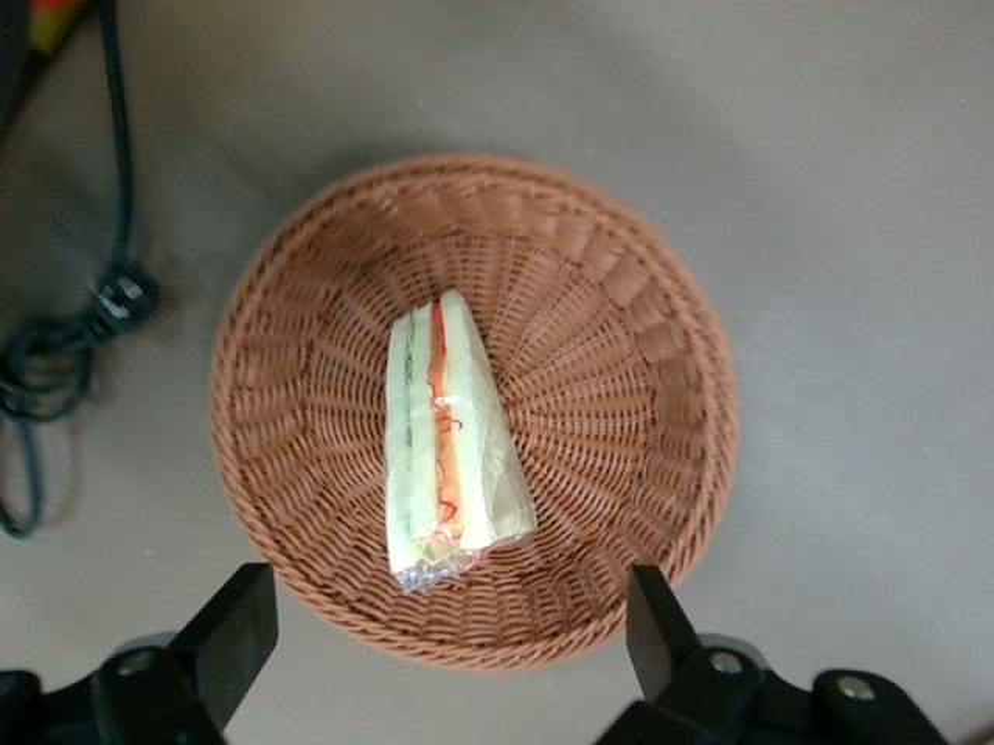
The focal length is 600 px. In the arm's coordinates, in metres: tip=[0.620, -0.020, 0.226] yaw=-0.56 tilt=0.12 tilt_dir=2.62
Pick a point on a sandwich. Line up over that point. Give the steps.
Sandwich: pixel (451, 450)
Spot straight below the gripper: (519, 409)
Offset right in the picture ≈ -0.026 m
Offset up in the picture ≈ -0.002 m
Picture right, in the arm's axes = (cos(yaw), sin(yaw)) = (cos(-0.56), sin(-0.56)) = (0.847, -0.531)
Picture up, in the arm's axes = (-sin(yaw), cos(yaw)) = (0.531, 0.847)
Move = offset right × picture right + offset up × picture up = -0.026 × (0.847, -0.531) + (-0.002) × (0.531, 0.847) = (-0.023, 0.012) m
New position = tip + move = (0.620, -0.020) + (-0.023, 0.012) = (0.597, -0.008) m
Length of the move = √((-0.023)² + 0.012²) = 0.026 m
Lined up already (within 0.02 m)? 0.026 ≥ 0.02, so no
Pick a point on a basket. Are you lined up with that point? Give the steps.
Basket: pixel (623, 311)
Spot straight below the gripper: (519, 409)
Offset right in the picture ≈ 0.061 m
Offset up in the picture ≈ 0.058 m
Picture right, in the arm's axes = (cos(yaw), sin(yaw)) = (cos(-0.56), sin(-0.56)) = (0.847, -0.531)
Picture up, in the arm's axes = (-sin(yaw), cos(yaw)) = (0.531, 0.847)
Move = offset right × picture right + offset up × picture up = 0.061 × (0.847, -0.531) + 0.058 × (0.531, 0.847) = (0.082, 0.017) m
New position = tip + move = (0.620, -0.020) + (0.082, 0.017) = (0.702, -0.003) m
Length of the move = √(0.082² + 0.017²) = 0.084 m
Lined up (within 0.02 m)? 0.084 ≥ 0.02, so no
